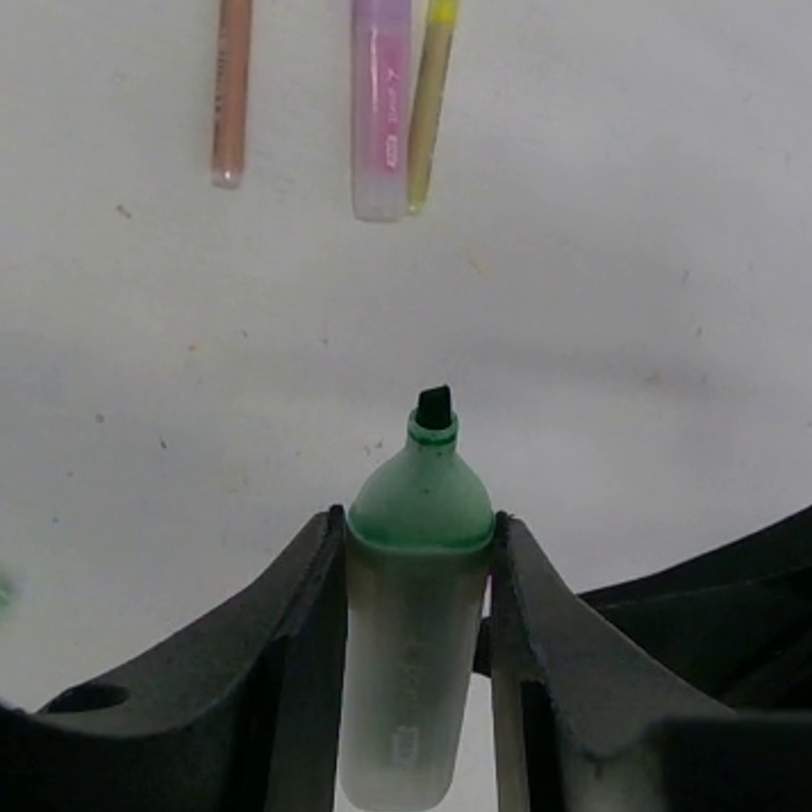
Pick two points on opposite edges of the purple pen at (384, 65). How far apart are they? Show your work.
Physical span ≈ 2.2 cm
Endpoints: (352, 65), (407, 66)
Span in pixels = √((407 − 352)² + (66 − 65)²) = 55 px
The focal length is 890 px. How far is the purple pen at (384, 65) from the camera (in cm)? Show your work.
Distance from the camera = focal length × physical span / span in pixels = 890 × 2.2 / 55 = 35.6 cm
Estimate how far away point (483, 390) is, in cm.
43.6
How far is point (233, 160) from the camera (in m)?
0.337
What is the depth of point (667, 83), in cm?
48.1
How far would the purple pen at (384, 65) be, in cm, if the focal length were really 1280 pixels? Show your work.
Distance from the camera = focal length × physical span / span in pixels = 1280 × 2.2 / 55 = 51.2 cm
